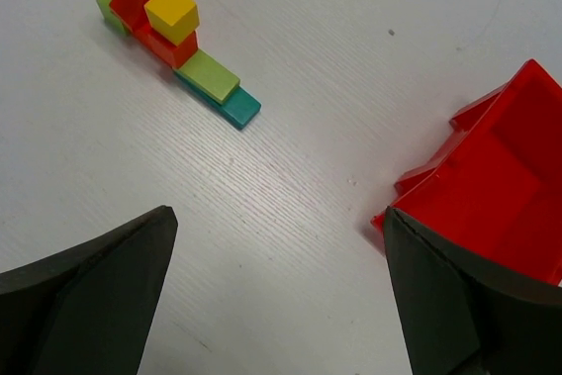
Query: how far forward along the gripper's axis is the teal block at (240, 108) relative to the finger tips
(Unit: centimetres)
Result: roughly 16.2 centimetres
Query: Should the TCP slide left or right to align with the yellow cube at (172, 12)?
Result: left
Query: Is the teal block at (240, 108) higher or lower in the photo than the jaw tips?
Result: higher
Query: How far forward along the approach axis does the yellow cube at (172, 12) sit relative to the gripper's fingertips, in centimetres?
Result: roughly 16.6 centimetres
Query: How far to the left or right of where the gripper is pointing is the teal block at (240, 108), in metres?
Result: left by 0.039 metres
